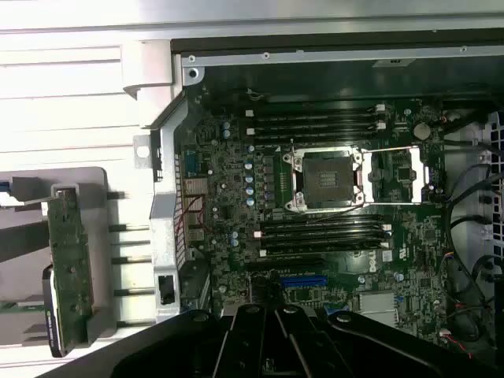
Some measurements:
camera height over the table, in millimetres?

375 mm

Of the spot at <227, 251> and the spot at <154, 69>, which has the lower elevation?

the spot at <227, 251>

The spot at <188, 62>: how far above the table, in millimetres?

166 mm

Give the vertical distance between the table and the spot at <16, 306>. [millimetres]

23 mm

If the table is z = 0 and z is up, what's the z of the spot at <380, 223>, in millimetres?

16 mm

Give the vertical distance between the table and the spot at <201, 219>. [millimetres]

33 mm

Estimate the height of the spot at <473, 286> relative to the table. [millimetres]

24 mm

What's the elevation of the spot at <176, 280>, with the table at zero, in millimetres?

165 mm

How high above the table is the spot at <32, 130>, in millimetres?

0 mm

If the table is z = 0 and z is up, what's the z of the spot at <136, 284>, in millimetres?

0 mm

